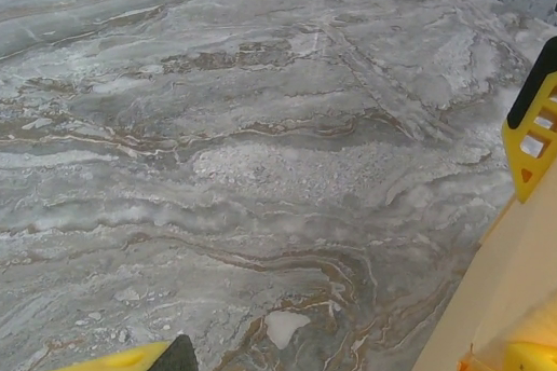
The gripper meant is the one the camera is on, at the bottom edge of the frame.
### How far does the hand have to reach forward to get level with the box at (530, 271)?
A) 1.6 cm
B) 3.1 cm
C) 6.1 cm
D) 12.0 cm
A

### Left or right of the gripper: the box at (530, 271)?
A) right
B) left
A

